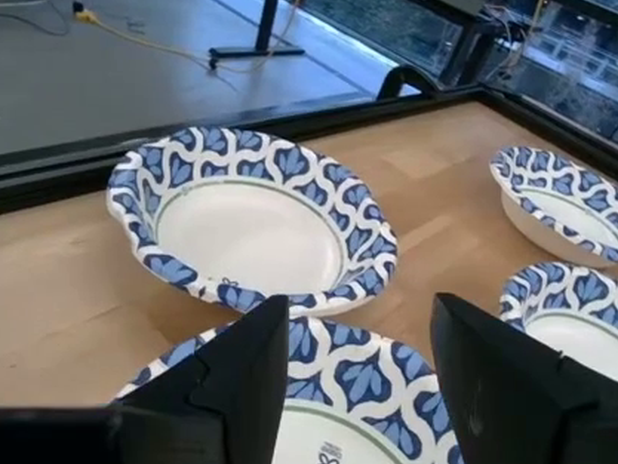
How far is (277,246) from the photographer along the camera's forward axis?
339 millimetres

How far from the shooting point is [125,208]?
0.878 feet

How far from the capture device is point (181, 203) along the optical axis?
1.112 ft

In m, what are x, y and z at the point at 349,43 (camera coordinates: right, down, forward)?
(0.301, -1.410, 3.593)

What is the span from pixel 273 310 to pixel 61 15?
3155mm

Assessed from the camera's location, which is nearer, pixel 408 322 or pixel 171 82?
pixel 408 322

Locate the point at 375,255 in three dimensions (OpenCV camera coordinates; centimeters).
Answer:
(4.3, 1.5, 30.6)

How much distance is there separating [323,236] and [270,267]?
5.4cm

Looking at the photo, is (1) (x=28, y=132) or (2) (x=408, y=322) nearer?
(2) (x=408, y=322)

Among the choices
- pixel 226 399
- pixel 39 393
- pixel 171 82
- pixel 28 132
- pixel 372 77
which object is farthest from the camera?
pixel 372 77

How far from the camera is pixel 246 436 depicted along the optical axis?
0.070 meters

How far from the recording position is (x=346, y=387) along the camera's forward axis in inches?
9.50

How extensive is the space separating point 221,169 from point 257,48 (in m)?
2.865

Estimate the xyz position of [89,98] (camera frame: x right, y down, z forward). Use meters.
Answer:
(-0.954, -0.580, 2.097)

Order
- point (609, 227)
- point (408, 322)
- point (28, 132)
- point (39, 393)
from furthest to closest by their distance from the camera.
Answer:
1. point (28, 132)
2. point (609, 227)
3. point (408, 322)
4. point (39, 393)

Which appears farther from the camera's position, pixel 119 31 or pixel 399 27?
pixel 399 27

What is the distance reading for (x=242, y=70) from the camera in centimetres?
276.0

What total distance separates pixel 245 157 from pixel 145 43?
264.8 cm

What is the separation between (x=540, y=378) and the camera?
0.066 metres

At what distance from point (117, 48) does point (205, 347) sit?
2826mm

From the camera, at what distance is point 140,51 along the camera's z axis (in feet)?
8.457

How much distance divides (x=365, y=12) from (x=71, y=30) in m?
1.893

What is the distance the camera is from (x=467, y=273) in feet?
1.287
